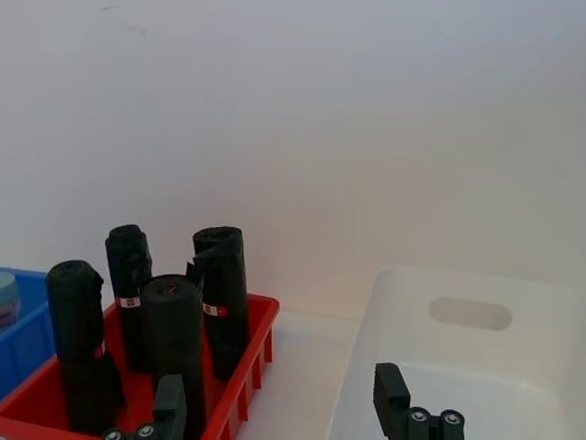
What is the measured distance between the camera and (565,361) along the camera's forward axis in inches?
17.01

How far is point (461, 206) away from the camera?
521 mm

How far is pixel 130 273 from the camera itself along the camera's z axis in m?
0.444

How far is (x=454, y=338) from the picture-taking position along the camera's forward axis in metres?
0.486

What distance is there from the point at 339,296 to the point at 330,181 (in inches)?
5.98

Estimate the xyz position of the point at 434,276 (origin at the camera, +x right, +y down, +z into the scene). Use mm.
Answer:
(143, 57, 477)

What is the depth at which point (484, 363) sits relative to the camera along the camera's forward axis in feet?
1.579

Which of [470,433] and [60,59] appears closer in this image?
[470,433]

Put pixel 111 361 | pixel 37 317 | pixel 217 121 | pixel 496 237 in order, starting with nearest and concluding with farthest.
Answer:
pixel 111 361 < pixel 37 317 < pixel 496 237 < pixel 217 121

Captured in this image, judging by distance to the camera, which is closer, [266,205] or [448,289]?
[448,289]

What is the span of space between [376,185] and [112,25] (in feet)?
1.192

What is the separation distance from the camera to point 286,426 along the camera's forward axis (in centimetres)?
42.7

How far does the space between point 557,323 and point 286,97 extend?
356mm

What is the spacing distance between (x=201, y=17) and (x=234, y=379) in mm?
388

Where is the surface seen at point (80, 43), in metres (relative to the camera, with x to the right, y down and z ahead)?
(-0.261, -0.218, 0.566)

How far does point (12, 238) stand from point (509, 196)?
698mm

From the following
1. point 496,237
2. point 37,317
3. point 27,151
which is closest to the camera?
point 37,317

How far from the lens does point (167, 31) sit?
0.536 m

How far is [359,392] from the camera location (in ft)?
1.266

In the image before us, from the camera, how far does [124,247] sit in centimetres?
43.9

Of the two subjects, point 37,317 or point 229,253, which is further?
point 37,317

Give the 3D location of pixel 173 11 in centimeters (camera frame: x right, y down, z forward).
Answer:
(-13.6, -23.6, 52.7)

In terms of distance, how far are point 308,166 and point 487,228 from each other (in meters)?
0.210
